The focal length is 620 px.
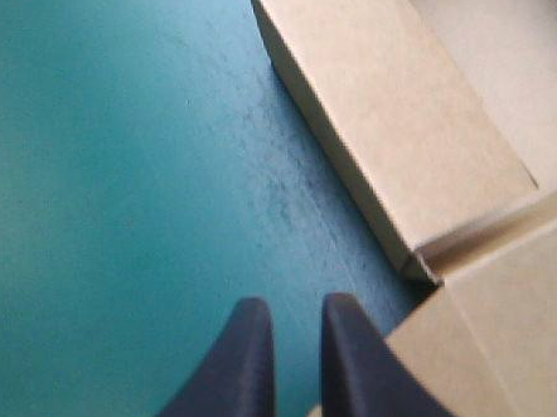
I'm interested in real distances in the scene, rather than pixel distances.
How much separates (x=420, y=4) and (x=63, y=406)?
13.96 inches

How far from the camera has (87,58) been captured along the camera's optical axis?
45.5cm

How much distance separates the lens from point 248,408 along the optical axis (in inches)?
3.19

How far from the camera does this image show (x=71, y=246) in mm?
421

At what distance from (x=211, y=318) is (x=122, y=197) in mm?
103

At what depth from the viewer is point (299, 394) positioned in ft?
1.26

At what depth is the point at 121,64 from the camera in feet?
1.48

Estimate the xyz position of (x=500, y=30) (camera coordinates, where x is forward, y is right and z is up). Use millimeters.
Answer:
(421, 152, 122)

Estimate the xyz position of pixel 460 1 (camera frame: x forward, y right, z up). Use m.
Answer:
(0.428, 0.127, 0.145)

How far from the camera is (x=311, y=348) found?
389mm

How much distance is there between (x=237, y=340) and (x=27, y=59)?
0.42 m

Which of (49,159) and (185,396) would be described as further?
(49,159)

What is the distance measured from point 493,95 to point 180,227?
0.23m

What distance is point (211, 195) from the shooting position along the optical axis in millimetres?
419

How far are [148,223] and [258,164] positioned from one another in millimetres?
84

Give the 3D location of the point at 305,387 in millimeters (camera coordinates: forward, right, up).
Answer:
(384, 17, -108)

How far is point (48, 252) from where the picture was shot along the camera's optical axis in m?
0.42

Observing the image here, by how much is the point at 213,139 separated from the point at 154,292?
11.0cm

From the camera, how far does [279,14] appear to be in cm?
31.8

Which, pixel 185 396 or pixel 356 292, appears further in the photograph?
pixel 356 292
